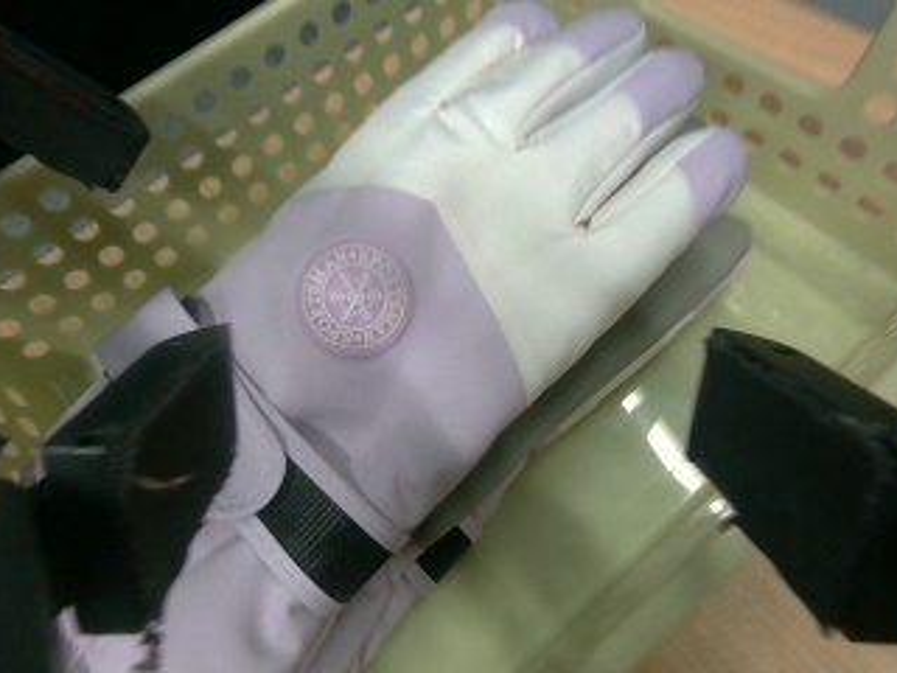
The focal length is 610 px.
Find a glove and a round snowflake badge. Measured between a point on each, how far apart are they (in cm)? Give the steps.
Glove: at (505, 206), depth ≈ 16.1 cm
Round snowflake badge: at (357, 287), depth ≈ 15.5 cm
Offset in the image plane ≈ 4.5 cm
Depth offset = 16.1 − 15.5 = 0.6 cm
Distance = √(offset in the image plane² + depth offset²) = √(4.5² + 0.6²) = 4.5 cm
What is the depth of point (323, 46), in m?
0.226
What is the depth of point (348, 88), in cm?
24.5
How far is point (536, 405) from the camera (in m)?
0.188
